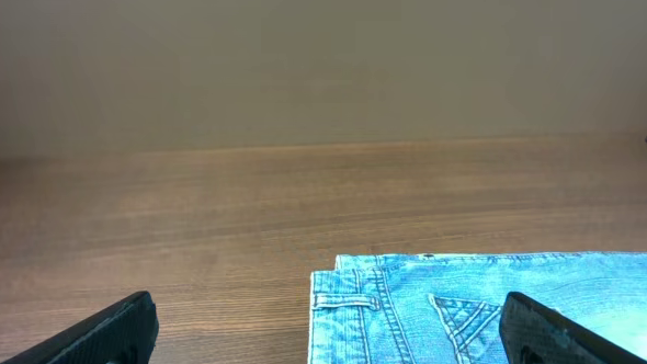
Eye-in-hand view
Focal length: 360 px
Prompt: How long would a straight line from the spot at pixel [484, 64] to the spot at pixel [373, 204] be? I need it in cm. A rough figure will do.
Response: 31 centimeters

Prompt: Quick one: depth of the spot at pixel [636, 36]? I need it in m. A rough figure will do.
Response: 0.56 meters

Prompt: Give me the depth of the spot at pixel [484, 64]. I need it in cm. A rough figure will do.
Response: 56 centimeters

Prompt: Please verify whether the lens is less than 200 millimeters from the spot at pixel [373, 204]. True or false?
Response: false

